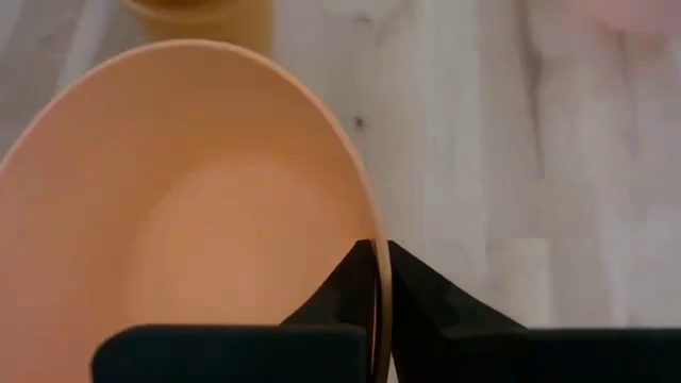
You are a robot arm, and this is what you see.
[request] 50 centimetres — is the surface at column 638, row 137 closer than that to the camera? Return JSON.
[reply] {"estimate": true}
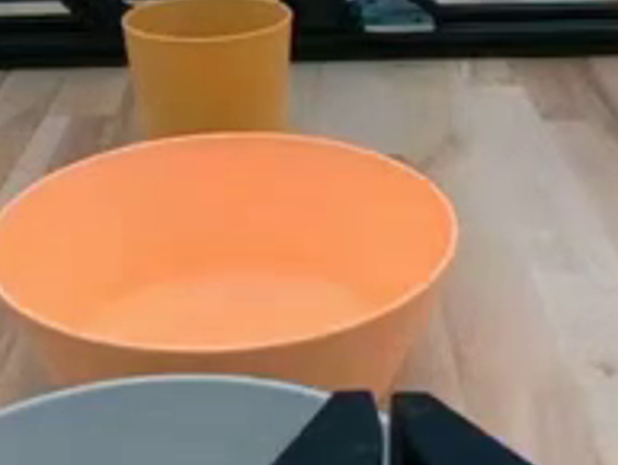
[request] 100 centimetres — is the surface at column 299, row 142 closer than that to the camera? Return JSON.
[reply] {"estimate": true}
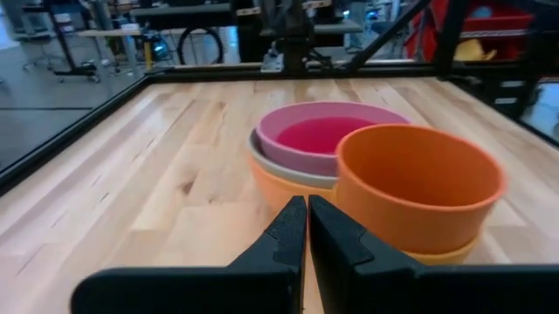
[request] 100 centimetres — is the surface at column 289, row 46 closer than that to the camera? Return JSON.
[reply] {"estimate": true}
